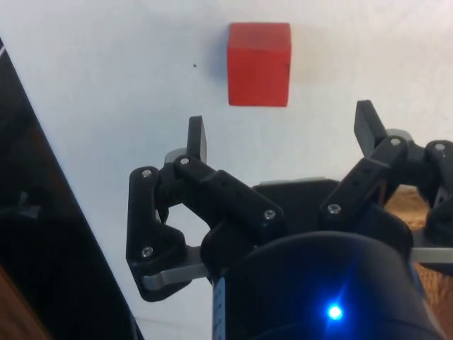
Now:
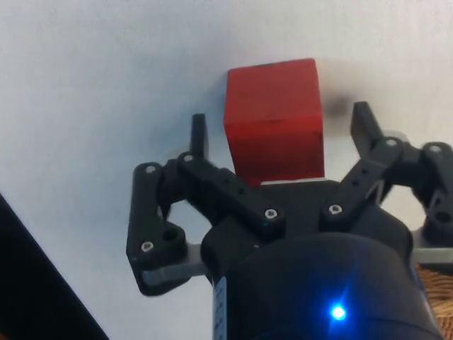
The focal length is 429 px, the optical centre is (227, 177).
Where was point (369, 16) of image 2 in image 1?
out of view
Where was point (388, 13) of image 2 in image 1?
out of view
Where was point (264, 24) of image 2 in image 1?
out of view
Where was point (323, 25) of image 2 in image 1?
out of view
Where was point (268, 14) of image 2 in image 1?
out of view
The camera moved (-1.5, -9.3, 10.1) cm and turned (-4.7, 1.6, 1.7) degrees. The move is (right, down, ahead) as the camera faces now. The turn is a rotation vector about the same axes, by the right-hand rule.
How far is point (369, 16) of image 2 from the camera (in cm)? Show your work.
In image 1: out of view, so can't triangulate
Depth ~ 21.8 cm
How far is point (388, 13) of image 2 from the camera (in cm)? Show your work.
In image 1: out of view, so can't triangulate
Depth ~ 21.7 cm
